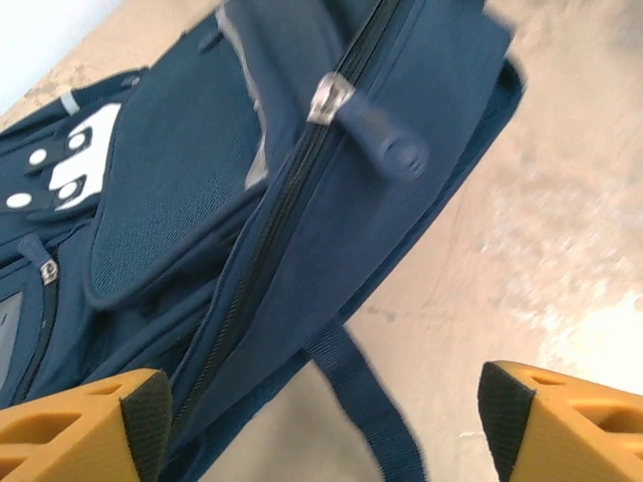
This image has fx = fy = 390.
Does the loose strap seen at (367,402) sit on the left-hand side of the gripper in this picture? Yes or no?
No.
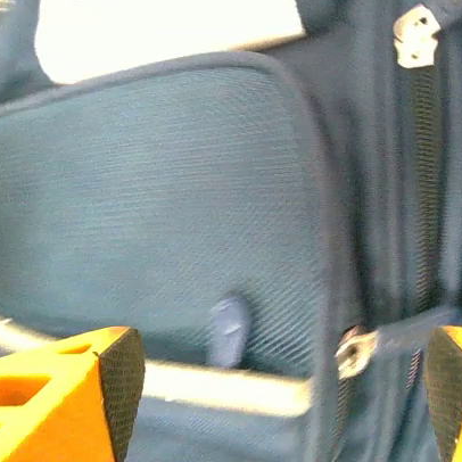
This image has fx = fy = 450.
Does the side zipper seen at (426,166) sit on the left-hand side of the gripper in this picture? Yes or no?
No.
